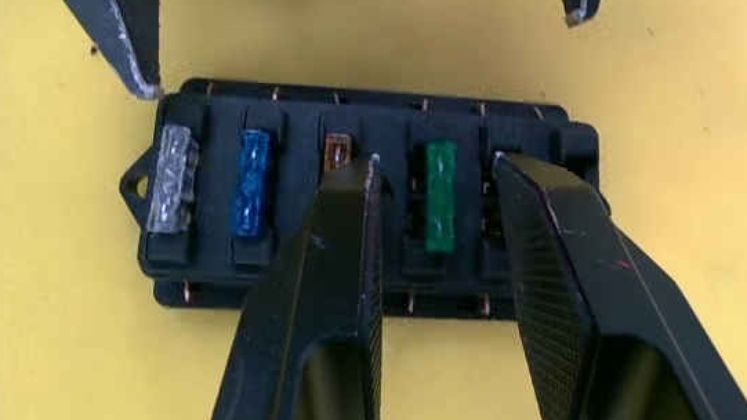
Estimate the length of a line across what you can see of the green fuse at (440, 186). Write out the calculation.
Real size ≈ 2.1 cm
Edge pixels: (440, 141), (440, 252)
Apparent size = 252 − 141 = 111 px
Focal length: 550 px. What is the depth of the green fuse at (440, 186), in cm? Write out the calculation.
Distance = focal length × real size ÷ apparent size = 550 × 2.1 ÷ 111 = 10.4 cm
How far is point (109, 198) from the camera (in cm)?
12.2
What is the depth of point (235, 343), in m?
0.060
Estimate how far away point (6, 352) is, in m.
0.114
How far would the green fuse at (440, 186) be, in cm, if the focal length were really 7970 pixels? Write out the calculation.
Distance = focal length × real size ÷ apparent size = 7970 × 2.1 ÷ 111 = 150.8 cm
